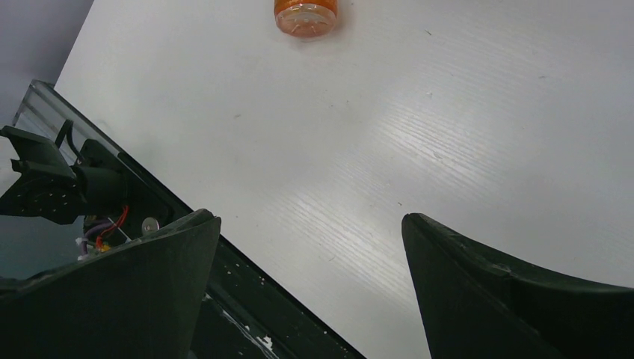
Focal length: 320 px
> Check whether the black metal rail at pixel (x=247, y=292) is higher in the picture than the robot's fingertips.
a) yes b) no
b) no
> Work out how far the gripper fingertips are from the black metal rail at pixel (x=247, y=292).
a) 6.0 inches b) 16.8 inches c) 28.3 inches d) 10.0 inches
d) 10.0 inches
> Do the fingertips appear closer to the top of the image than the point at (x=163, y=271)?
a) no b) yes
b) yes
